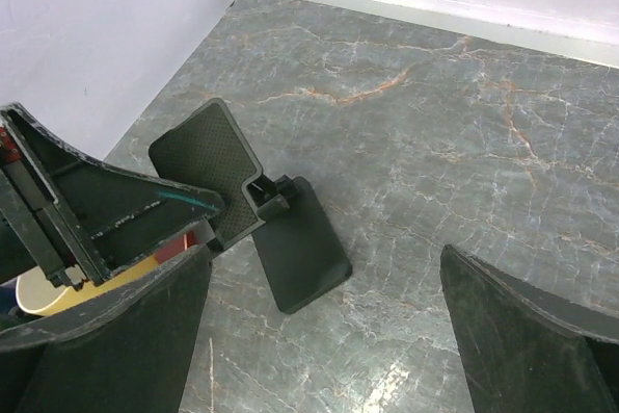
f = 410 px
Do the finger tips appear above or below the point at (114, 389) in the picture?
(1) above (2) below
1
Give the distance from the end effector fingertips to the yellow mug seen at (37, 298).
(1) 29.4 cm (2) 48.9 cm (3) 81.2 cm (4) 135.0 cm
1
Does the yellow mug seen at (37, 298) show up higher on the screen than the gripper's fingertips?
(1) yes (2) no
2
